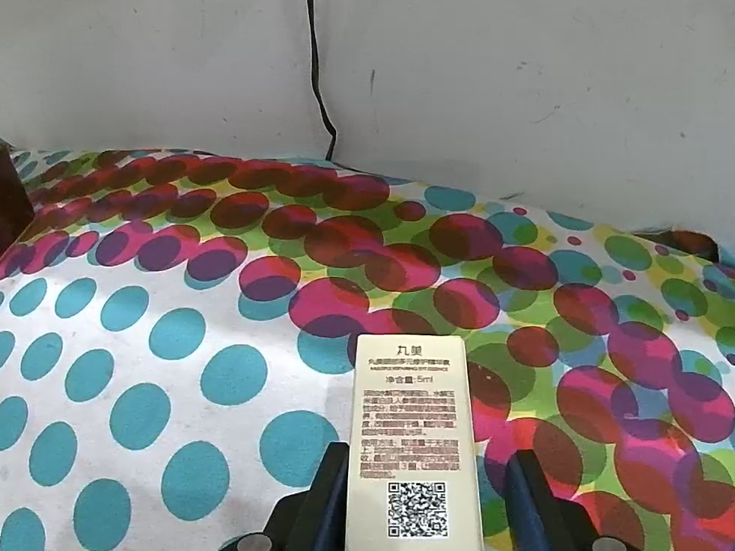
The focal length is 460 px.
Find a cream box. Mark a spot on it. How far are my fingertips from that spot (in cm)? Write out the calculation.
Where the fingertips would meet: pixel (435, 470), depth ≈ 12.9 cm
Cream box: pixel (412, 455), depth ≈ 10.4 cm
Forward = object depth - fingertip depth = 10.4 - 12.9 = -2.5 cm
Right of the fingertips ≈ -0.6 cm
Down from the fingertips ≈ -1.1 cm
Total distance = √(forward² + right² + down²) = √((-2.5)² + (-0.6)² + (-1.1)²) = 2.8 cm
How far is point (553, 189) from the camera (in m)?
0.182
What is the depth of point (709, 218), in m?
0.167
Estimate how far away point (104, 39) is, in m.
0.164
